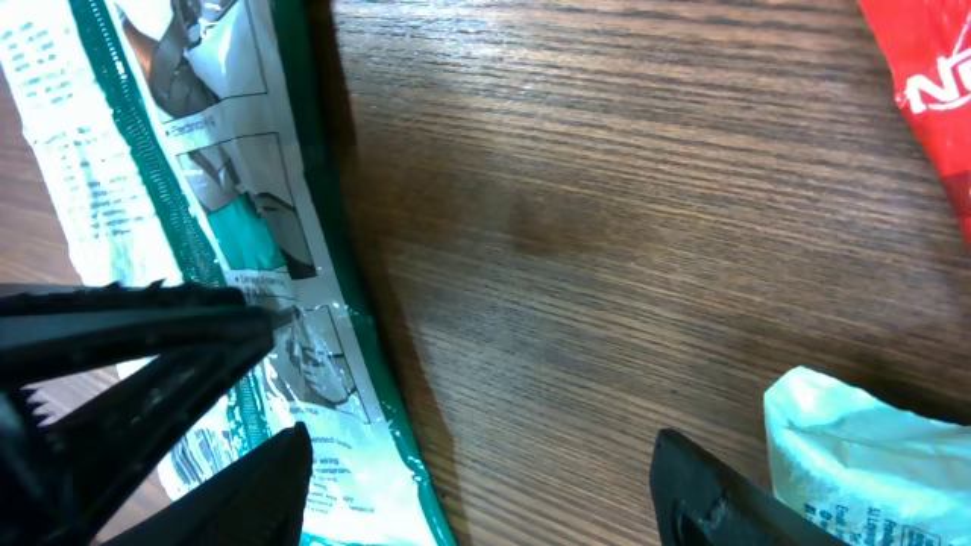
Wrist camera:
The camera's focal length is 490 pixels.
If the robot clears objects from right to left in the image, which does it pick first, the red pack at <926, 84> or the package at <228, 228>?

the red pack

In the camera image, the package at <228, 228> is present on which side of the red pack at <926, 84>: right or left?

left

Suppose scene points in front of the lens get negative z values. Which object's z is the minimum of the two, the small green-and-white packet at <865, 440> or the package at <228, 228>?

the package

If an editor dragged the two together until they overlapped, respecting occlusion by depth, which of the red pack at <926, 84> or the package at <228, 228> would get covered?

the package

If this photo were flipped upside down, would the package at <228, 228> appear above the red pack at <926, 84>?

yes

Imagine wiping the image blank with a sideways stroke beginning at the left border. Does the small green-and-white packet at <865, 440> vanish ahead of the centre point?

no

